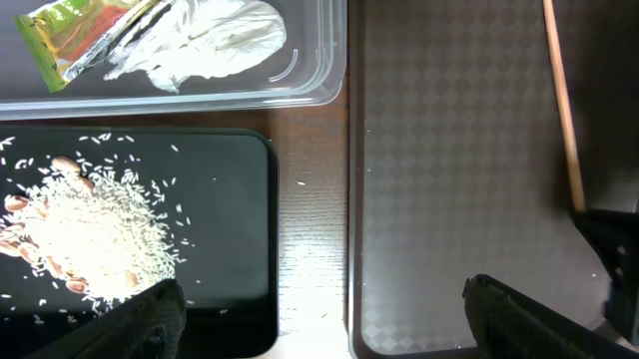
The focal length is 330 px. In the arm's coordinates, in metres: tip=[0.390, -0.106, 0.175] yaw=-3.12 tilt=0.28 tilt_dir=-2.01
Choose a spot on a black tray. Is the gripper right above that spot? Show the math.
Black tray: pixel (231, 179)
Where the gripper would land: (293, 175)
Gap right in the picture ≈ -0.050 m
Gap up in the picture ≈ -0.002 m
Picture right, in the arm's axes = (cos(yaw), sin(yaw)) = (cos(-3.12), sin(-3.12)) = (-1.000, -0.022)
Picture up, in the arm's axes = (-sin(yaw), cos(yaw)) = (0.022, -1.000)
Move = gap right * picture right + gap up * picture up = -0.050 * (-1.000, -0.022) + (-0.002) * (0.022, -1.000) = (0.050, 0.003) m
New position = tip + move = (0.390, -0.106) + (0.050, 0.003) = (0.440, -0.103) m
Distance to move = sqrt(0.050^2 + 0.003^2) = 0.050 m
Lined up (within 0.02 m)? 0.050 >= 0.02, so no
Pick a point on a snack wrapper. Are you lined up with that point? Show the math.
Snack wrapper: pixel (85, 31)
Where the gripper would land: (293, 175)
Gap right in the picture ≈ -0.132 m
Gap up in the picture ≈ 0.102 m
Picture right, in the arm's axes = (cos(yaw), sin(yaw)) = (cos(-3.12), sin(-3.12)) = (-1.000, -0.022)
Picture up, in the arm's axes = (-sin(yaw), cos(yaw)) = (0.022, -1.000)
Move = gap right * picture right + gap up * picture up = -0.132 * (-1.000, -0.022) + 0.102 * (0.022, -1.000) = (0.134, -0.099) m
New position = tip + move = (0.390, -0.106) + (0.134, -0.099) = (0.524, -0.205) m
Distance to move = sqrt(0.134^2 + (-0.099)^2) = 0.167 m
Lined up (within 0.02 m)? 0.167 >= 0.02, so no
